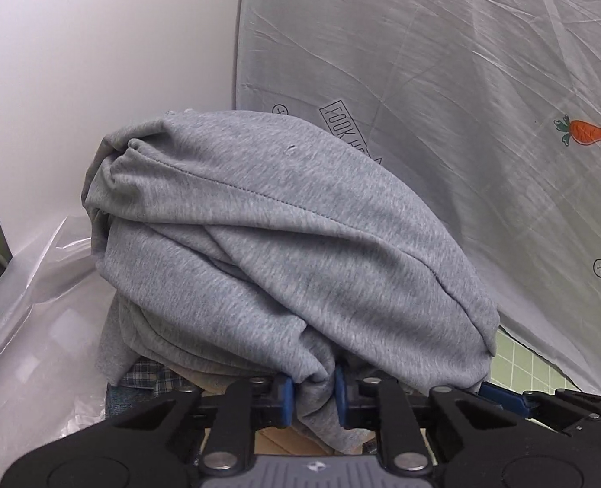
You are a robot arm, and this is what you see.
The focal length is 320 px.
| pixel column 482, row 193 distance from lens | 336 millimeters |
| distance from camera to pixel column 144, row 116 | 442 millimeters |
| pixel column 547, row 271 camera range | 314 millimeters |
| pixel column 586, row 322 range from camera | 292 millimeters |
| viewer distance to pixel column 436, row 184 | 370 millimeters |
